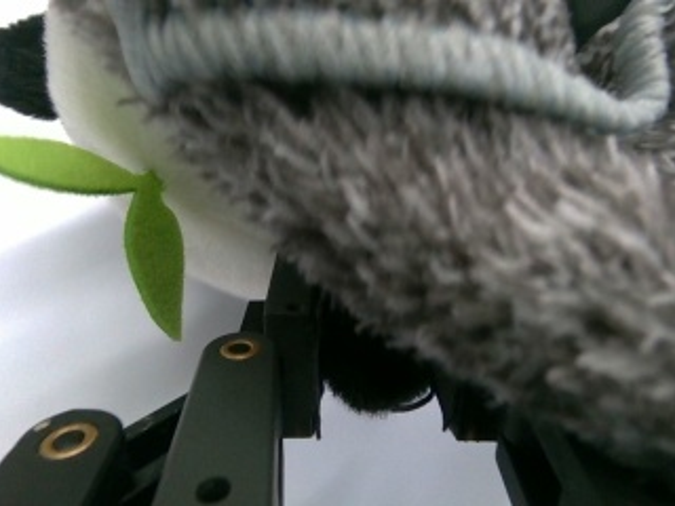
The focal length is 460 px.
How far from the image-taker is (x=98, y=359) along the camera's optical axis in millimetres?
149

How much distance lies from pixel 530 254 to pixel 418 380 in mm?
44

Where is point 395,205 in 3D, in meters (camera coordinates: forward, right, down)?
(0.068, 0.009, -0.007)

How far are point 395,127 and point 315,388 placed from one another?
4.6cm

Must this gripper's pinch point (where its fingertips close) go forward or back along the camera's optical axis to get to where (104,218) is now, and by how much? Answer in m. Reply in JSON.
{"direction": "forward", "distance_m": 0.068}

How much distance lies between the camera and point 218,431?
55 millimetres

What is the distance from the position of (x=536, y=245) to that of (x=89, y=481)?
0.06 m

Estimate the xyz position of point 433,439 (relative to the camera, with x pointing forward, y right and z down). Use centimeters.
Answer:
(17.1, 3.6, 7.0)

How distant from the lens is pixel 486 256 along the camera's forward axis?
0.216 feet

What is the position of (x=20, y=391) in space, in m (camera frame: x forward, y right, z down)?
(0.137, -0.097, 0.042)

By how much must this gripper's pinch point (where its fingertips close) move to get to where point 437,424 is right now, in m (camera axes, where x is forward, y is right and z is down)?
(0.062, 0.030, 0.059)

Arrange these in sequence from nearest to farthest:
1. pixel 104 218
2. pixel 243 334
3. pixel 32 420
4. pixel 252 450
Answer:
1. pixel 252 450
2. pixel 243 334
3. pixel 32 420
4. pixel 104 218

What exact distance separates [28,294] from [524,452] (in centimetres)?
16.0

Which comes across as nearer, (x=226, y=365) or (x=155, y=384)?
(x=226, y=365)

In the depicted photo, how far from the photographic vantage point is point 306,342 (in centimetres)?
7.8

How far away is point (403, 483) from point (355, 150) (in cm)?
13.3

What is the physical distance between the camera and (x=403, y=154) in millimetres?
68

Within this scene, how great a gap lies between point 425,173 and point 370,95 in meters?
0.01

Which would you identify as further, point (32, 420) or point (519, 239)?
point (32, 420)

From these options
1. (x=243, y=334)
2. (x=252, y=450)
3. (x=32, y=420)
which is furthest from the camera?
(x=32, y=420)

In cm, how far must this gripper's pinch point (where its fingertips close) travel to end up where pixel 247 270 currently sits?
3.2

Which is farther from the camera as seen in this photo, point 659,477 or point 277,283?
point 277,283

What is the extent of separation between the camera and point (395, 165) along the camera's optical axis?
6.8cm

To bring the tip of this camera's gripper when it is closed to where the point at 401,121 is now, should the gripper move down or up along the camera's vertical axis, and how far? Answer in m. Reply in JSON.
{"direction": "up", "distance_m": 0.026}

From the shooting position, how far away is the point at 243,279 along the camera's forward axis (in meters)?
0.12

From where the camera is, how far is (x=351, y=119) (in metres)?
0.07

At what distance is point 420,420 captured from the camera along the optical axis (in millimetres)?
174
